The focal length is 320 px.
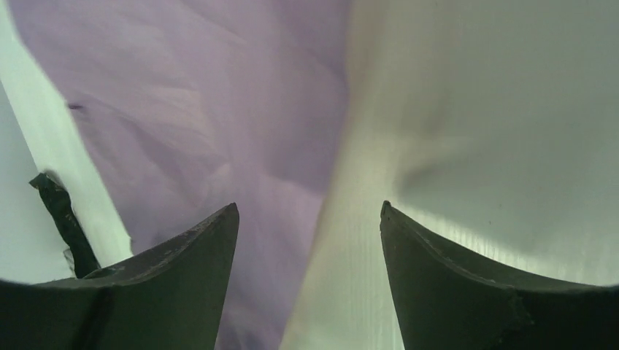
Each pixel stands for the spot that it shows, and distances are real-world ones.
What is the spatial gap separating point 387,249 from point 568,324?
93 mm

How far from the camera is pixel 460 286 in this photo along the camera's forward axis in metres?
0.072

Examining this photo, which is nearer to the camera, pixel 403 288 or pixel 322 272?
pixel 403 288

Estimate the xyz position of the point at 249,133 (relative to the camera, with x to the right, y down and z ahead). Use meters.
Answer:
(-0.041, -0.027, 0.203)

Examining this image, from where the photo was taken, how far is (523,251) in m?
0.127

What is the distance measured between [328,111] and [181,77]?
0.123 meters

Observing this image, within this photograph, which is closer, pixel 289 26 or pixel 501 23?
pixel 501 23

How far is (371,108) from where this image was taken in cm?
14.7

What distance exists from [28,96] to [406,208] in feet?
1.959

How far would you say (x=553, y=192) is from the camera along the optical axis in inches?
4.51

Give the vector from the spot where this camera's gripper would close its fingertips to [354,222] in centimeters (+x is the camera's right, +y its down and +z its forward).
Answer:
(2.5, 0.9, 2.7)

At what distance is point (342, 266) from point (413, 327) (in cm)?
9.2

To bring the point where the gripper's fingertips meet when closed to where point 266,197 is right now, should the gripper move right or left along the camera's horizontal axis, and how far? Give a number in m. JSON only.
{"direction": "left", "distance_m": 0.030}

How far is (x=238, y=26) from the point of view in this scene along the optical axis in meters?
0.179

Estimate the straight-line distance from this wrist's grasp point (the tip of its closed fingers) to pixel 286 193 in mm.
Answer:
54

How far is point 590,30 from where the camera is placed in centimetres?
9.6

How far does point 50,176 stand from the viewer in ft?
1.846

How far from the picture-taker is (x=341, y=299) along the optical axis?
20.4 cm

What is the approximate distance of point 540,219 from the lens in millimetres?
120

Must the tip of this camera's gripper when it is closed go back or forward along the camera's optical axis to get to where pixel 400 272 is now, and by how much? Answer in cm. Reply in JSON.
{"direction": "back", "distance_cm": 3.2}

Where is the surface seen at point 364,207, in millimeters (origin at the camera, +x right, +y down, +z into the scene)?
(28, 17, 169)

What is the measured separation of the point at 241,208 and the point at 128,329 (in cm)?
17.6

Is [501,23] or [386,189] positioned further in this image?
[386,189]

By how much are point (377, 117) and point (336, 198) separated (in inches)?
2.12

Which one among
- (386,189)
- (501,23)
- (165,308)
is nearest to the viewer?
(165,308)

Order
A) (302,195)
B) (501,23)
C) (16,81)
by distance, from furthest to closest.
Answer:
(16,81), (302,195), (501,23)

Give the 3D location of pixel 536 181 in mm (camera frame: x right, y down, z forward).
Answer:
(84, 3, 117)
